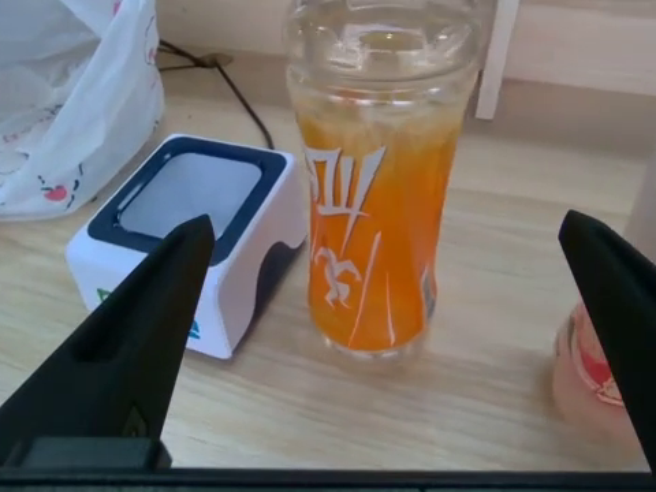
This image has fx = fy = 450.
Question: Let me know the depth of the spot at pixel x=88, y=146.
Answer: I'd estimate 34.9 cm.

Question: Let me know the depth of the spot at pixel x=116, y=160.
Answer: I'd estimate 37.7 cm.

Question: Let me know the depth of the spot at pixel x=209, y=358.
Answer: I'd estimate 26.4 cm.

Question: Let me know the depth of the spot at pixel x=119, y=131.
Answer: I'd estimate 36.7 cm.

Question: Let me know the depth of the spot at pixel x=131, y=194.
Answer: I'd estimate 27.1 cm.

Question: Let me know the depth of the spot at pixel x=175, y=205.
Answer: I'd estimate 26.3 cm.

